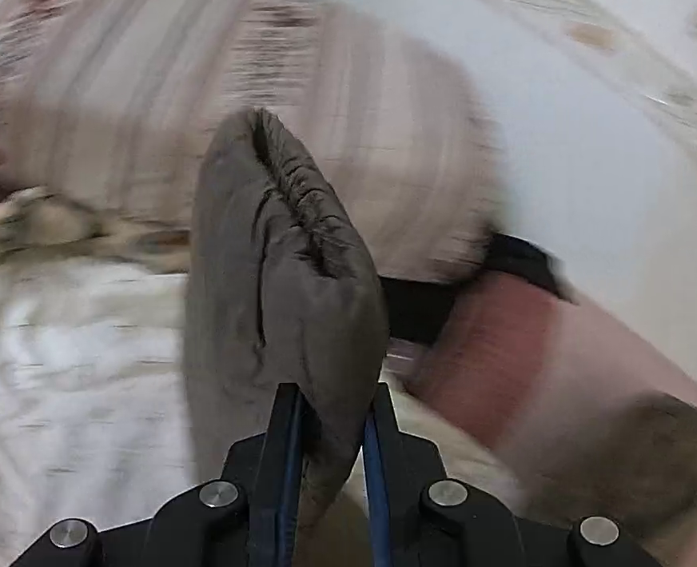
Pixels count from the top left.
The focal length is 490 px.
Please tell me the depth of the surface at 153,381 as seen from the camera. 427 mm
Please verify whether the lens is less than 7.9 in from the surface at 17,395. no
